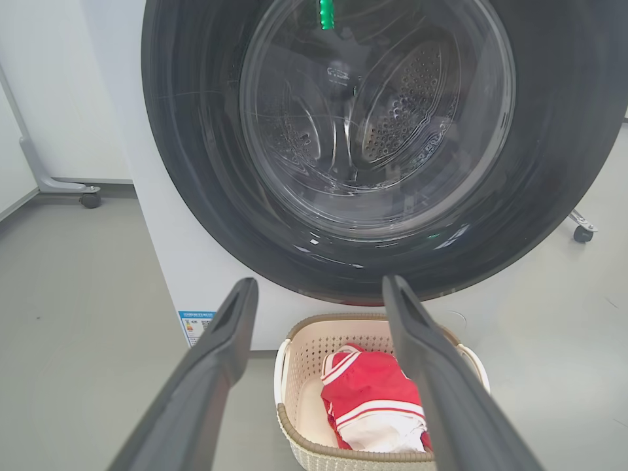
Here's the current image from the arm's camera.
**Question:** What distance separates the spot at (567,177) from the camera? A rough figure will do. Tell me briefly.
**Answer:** Seen from the camera, the spot at (567,177) lies at a depth of 0.31 m.

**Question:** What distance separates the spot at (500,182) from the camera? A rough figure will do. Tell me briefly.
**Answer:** Seen from the camera, the spot at (500,182) lies at a depth of 0.37 m.

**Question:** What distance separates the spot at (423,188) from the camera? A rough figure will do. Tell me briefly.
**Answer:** Seen from the camera, the spot at (423,188) lies at a depth of 0.43 m.

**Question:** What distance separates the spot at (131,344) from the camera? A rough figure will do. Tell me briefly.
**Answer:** Seen from the camera, the spot at (131,344) lies at a depth of 0.61 m.

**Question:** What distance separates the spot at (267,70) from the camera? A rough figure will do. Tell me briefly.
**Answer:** Seen from the camera, the spot at (267,70) lies at a depth of 0.34 m.

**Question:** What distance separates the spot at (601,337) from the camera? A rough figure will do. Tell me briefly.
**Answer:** Seen from the camera, the spot at (601,337) lies at a depth of 0.67 m.

